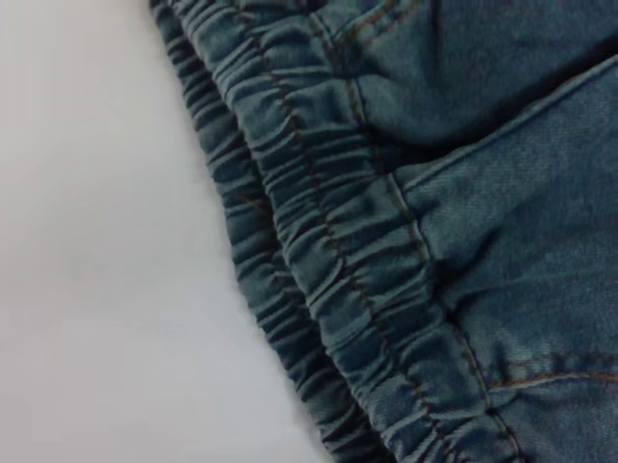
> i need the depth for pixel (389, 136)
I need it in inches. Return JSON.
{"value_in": 8.2}
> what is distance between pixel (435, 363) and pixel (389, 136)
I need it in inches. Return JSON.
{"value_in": 3.2}
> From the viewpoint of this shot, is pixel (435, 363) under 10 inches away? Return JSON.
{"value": true}
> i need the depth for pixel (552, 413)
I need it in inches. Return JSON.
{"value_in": 8.1}
